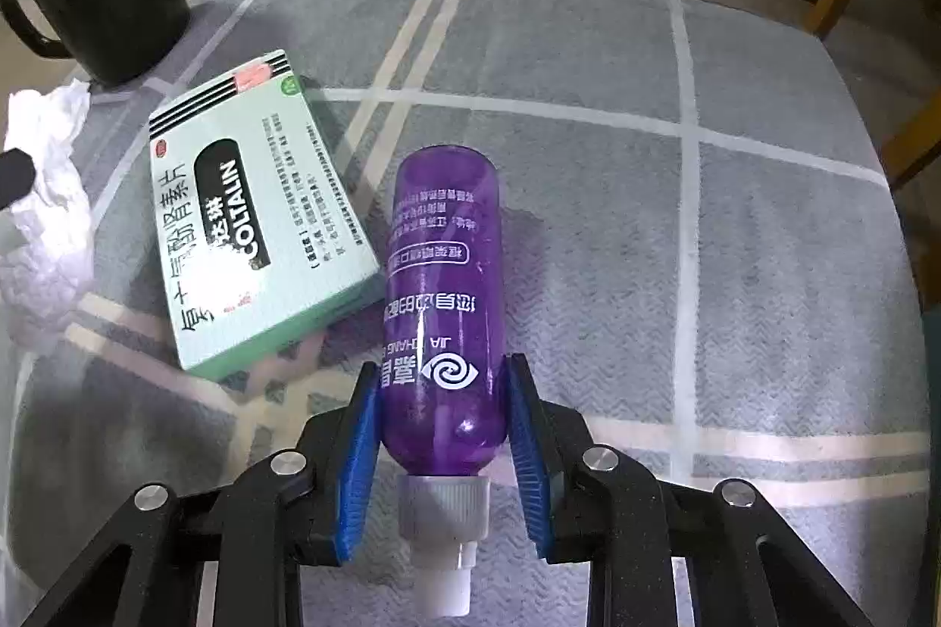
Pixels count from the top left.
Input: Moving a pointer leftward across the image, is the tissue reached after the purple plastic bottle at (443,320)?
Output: yes
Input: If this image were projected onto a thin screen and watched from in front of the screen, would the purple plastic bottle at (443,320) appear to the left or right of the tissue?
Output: right
